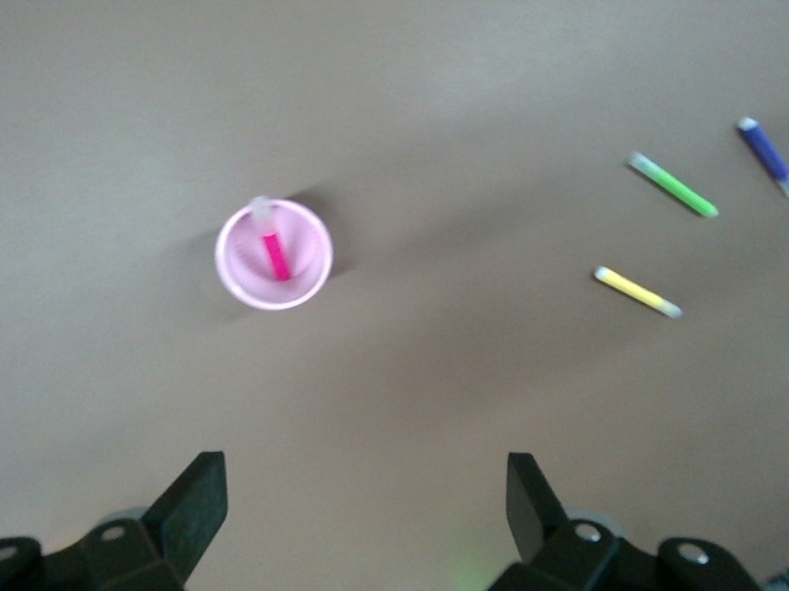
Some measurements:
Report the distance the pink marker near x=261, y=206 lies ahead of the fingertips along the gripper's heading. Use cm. 21.6 cm
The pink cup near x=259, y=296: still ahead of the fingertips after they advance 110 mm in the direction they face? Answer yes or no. yes
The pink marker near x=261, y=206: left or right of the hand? left
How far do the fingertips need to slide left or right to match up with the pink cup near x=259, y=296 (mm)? 110 mm to the left
